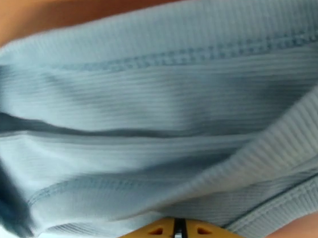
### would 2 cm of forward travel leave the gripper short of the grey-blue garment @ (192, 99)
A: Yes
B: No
B

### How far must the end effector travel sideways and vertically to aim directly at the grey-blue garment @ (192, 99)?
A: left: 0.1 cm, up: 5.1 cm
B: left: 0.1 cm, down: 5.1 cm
A

